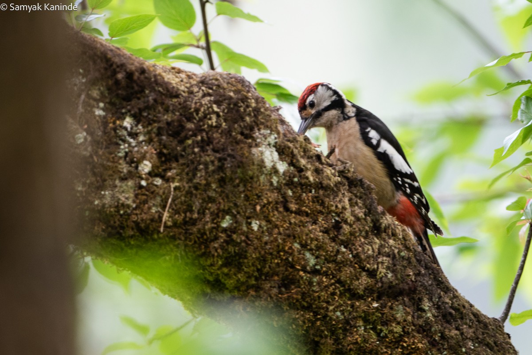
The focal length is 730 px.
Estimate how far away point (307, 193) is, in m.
0.542
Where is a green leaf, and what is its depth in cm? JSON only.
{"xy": [497, 63], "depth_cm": 53.1}
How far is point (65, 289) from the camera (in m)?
0.360
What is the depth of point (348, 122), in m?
0.774
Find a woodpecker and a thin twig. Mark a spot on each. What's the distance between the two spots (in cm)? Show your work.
Woodpecker: at (369, 156), depth: about 72.6 cm
Thin twig: at (167, 207), depth: about 50.1 cm
Gap in the image plane: about 17.6 cm
Depth gap = 72.6 - 50.1 = 22.5 cm
Straight-line distance = sqrt(gap in the image plane^2 + depth gap^2) = sqrt(17.6^2 + 22.5^2) = 28.6 cm
